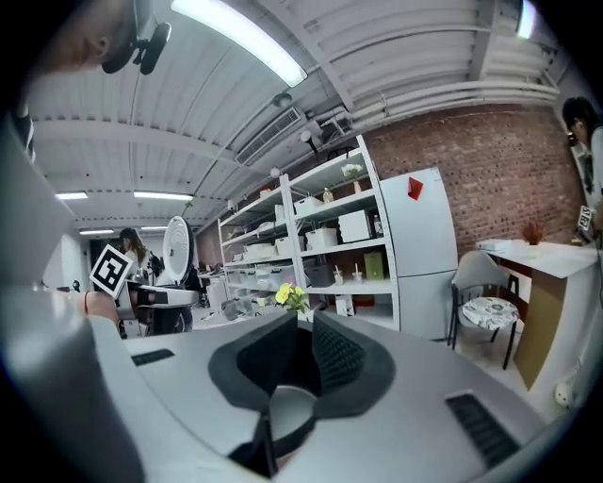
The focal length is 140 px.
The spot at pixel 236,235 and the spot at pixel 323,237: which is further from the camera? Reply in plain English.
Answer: That's the spot at pixel 236,235.
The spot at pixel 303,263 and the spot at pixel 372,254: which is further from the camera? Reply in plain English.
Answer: That's the spot at pixel 303,263.
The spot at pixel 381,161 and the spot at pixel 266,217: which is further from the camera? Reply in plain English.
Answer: That's the spot at pixel 266,217.
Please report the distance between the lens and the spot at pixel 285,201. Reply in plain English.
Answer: I'd say 5.4 ft.
